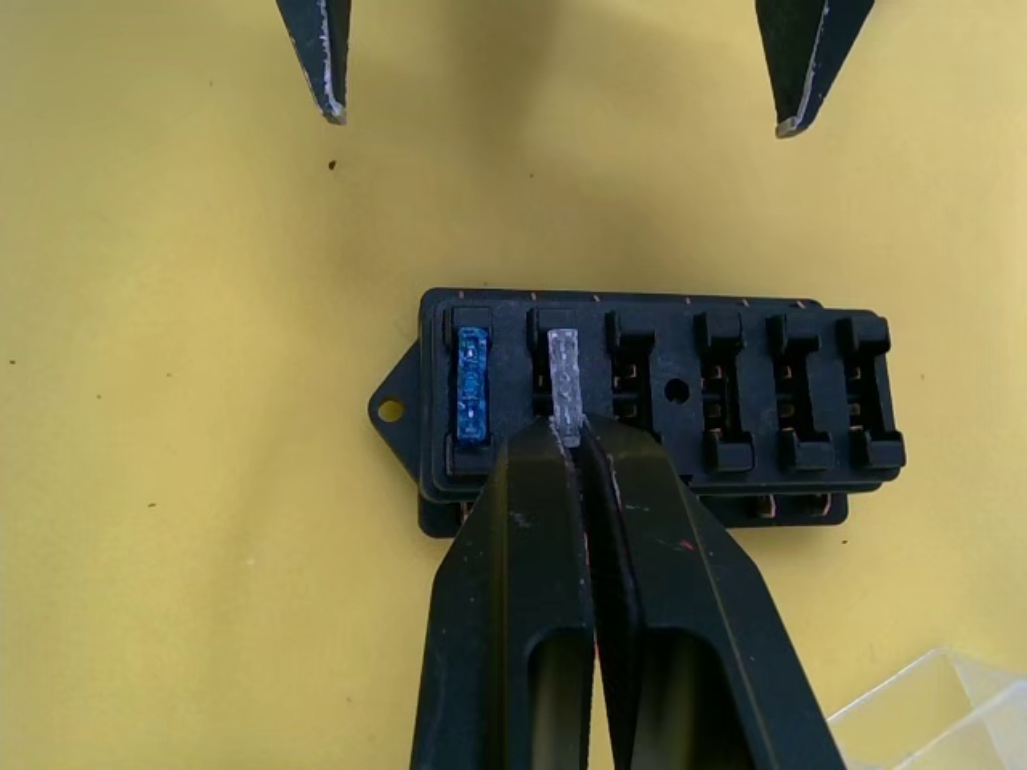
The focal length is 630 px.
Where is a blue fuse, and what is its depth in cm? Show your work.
Pixel: (469, 387)
Edges: (472, 326), (472, 445)
Apparent size = 445 - 326 = 119 px
Actual size ~ 2.1 cm
Distance from the camera = focal length * actual size / apparent size = 630 * 2.1 / 119 = 11.1 cm
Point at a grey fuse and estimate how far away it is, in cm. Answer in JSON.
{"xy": [564, 372], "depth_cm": 11.2}
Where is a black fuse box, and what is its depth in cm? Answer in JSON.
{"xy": [650, 409], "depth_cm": 11.6}
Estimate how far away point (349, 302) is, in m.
0.14
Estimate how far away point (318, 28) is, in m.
0.09
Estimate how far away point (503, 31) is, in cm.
15.5
